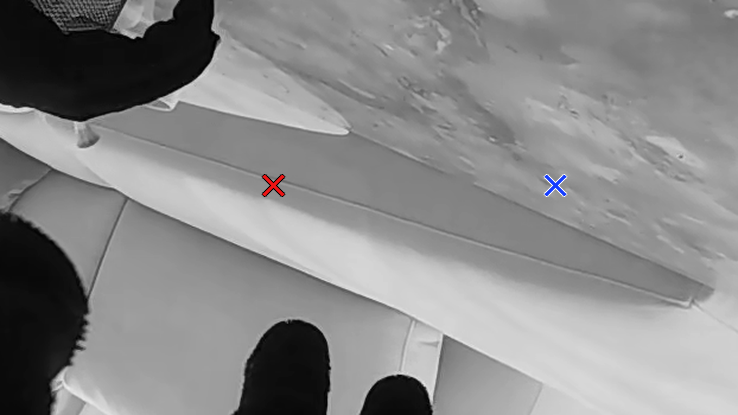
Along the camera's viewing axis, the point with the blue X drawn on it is 44.9 cm out.
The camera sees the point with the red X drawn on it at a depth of 66.2 cm.
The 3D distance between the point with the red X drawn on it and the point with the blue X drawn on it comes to 30.9 cm.
